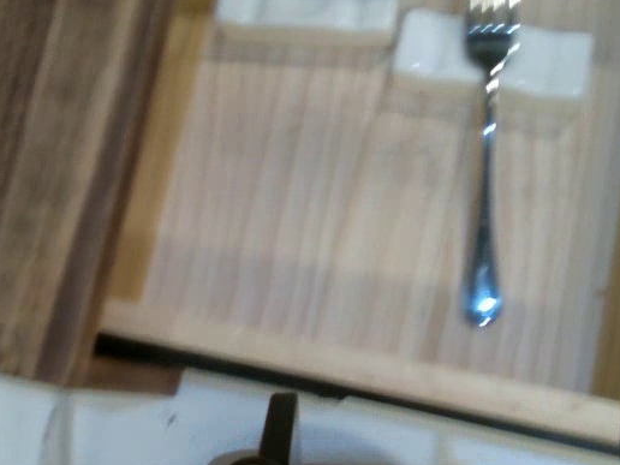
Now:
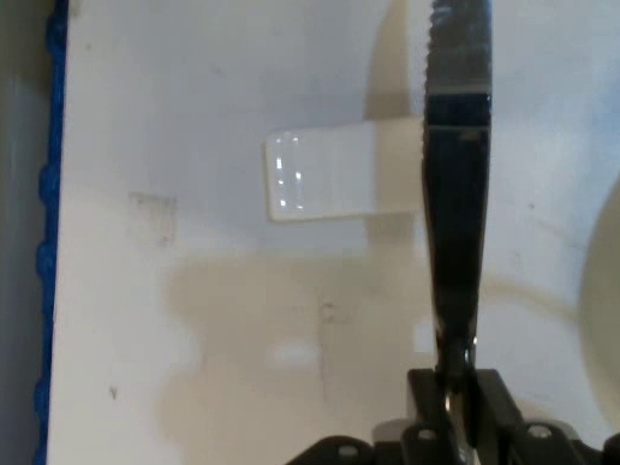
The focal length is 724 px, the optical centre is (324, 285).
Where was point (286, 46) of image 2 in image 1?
out of view
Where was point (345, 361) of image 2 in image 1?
out of view
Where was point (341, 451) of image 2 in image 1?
on the gripper
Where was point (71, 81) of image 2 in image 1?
out of view
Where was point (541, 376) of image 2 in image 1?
out of view
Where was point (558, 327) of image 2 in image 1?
out of view
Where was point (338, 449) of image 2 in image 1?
on the gripper
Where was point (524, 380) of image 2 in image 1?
out of view
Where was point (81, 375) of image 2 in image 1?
out of view
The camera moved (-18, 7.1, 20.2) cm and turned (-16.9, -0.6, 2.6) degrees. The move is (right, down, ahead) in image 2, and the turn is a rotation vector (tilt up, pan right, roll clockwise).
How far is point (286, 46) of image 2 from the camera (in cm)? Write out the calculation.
Same point in image 1: out of view, so can't triangulate
Depth by eye ~ 26.3 cm
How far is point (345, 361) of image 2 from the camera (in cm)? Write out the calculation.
Same point in image 1: out of view, so can't triangulate
Depth by eye ~ 27.1 cm
